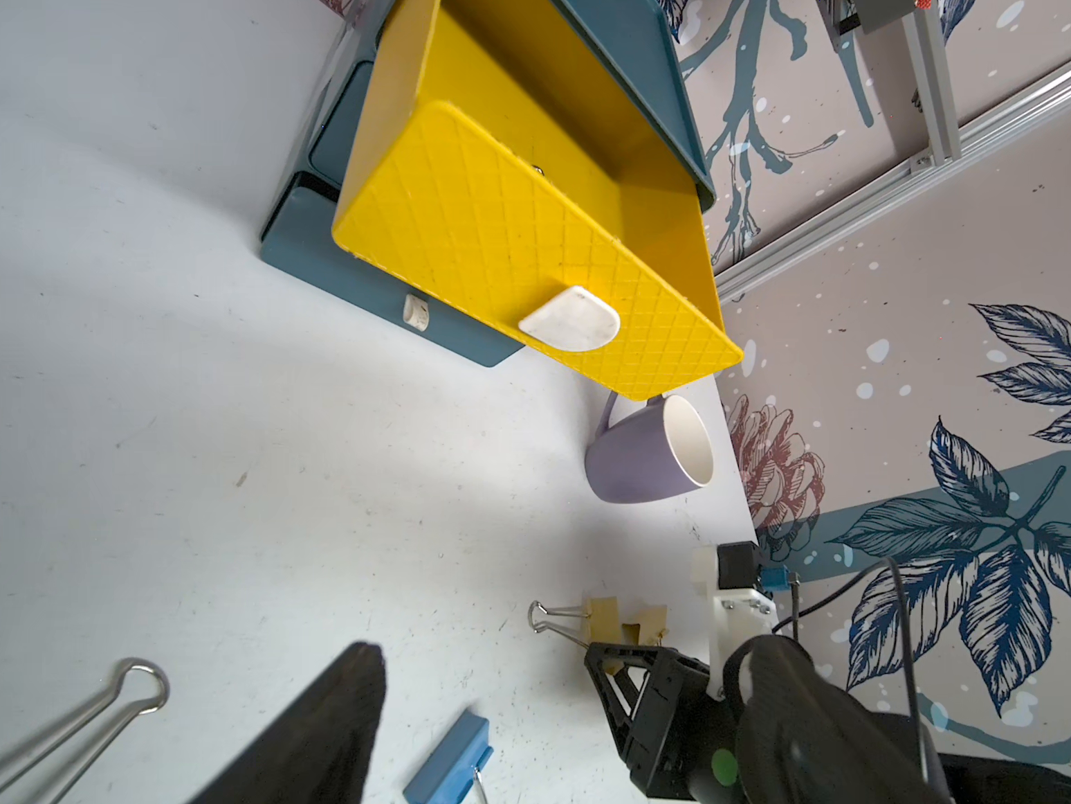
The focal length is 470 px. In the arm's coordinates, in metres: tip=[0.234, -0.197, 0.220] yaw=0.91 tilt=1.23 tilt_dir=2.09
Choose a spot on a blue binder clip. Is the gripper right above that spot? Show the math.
Blue binder clip: pixel (445, 779)
Where the gripper would land: (235, 699)
Error right in the picture ~ 0.109 m
Error up in the picture ~ -0.032 m
Picture right, in the arm's axes = (cos(yaw), sin(yaw)) = (cos(0.91), sin(0.91)) = (0.614, 0.790)
Picture up, in the arm's axes = (-sin(yaw), cos(yaw)) = (-0.790, 0.614)
Move = error right * picture right + error up * picture up = 0.109 * (0.614, 0.790) + (-0.032) * (-0.790, 0.614) = (0.092, 0.066) m
Target = tip + move = (0.234, -0.197) + (0.092, 0.066) = (0.326, -0.131) m
Distance to move = sqrt(0.092**2 + 0.066**2) = 0.113 m
Lined up (within 0.02 m)? 0.113 >= 0.02, so no
